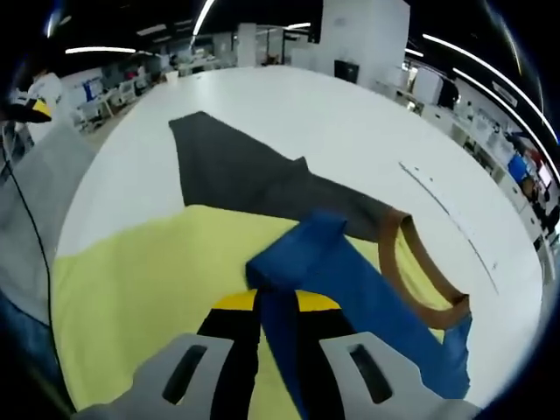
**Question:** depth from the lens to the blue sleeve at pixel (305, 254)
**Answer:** 140 mm

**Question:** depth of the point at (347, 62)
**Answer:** 1704 mm

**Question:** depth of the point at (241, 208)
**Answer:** 178 mm

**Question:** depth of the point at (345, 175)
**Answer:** 225 mm

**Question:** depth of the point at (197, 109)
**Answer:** 397 mm

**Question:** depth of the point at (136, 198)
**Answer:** 187 mm

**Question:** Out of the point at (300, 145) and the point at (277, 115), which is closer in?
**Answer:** the point at (300, 145)

